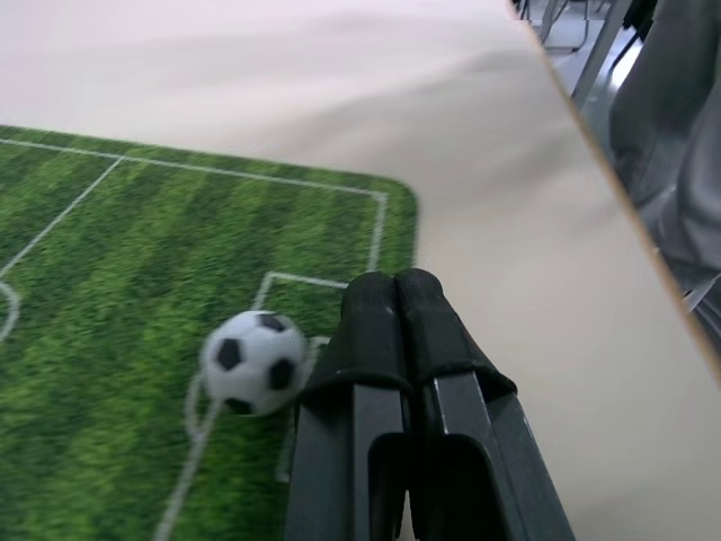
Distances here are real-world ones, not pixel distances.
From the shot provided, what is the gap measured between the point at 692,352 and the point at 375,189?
0.119 meters

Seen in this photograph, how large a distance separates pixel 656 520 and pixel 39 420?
14.2cm

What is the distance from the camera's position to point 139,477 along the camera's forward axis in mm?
96

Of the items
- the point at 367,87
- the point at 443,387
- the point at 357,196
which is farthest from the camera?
the point at 367,87

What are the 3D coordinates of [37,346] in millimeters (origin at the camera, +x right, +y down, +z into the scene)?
(-89, 21, 121)

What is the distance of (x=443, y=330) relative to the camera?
2.86 inches

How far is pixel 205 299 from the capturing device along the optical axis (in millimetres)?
134

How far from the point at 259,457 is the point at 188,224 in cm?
9.5

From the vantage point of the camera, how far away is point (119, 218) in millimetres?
164

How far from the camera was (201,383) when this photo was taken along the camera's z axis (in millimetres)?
112

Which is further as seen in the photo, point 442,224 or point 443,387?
point 442,224

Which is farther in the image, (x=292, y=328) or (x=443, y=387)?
(x=292, y=328)

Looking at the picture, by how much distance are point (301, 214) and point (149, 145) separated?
8.9 centimetres

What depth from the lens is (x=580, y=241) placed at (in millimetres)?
164

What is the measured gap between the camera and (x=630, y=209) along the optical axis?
18.2 cm

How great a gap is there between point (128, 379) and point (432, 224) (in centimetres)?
11.1

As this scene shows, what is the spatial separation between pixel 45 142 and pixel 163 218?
9.4cm

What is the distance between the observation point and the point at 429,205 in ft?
0.576

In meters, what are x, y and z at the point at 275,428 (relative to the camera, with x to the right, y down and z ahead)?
(-0.020, 0.037, 0.103)

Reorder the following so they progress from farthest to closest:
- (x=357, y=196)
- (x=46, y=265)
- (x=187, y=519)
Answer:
(x=357, y=196)
(x=46, y=265)
(x=187, y=519)

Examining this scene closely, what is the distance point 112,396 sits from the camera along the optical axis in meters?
0.110

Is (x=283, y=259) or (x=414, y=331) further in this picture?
(x=283, y=259)

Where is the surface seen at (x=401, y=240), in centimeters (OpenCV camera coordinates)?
(1.5, -1.1, 15.7)
